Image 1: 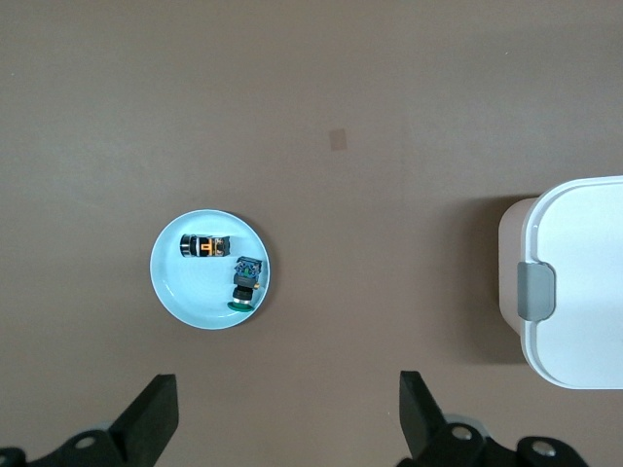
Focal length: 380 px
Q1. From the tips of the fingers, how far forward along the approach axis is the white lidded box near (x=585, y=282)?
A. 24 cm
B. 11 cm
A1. A. 24 cm

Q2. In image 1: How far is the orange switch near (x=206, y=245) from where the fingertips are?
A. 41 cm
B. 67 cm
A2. A. 41 cm

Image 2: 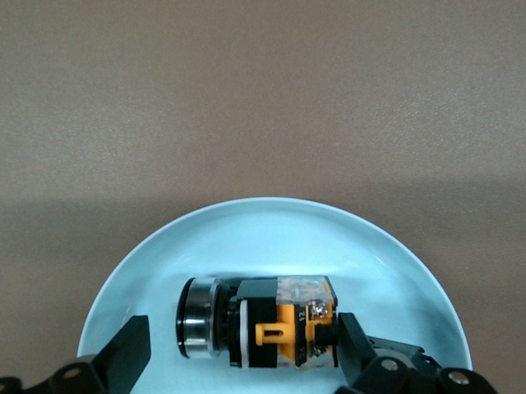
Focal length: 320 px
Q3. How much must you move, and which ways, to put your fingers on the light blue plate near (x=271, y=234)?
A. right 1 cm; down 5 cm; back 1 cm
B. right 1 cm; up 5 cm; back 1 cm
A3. B. right 1 cm; up 5 cm; back 1 cm

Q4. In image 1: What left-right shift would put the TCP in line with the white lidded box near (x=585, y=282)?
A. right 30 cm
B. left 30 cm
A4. A. right 30 cm

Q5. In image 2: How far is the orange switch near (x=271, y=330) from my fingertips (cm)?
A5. 4 cm

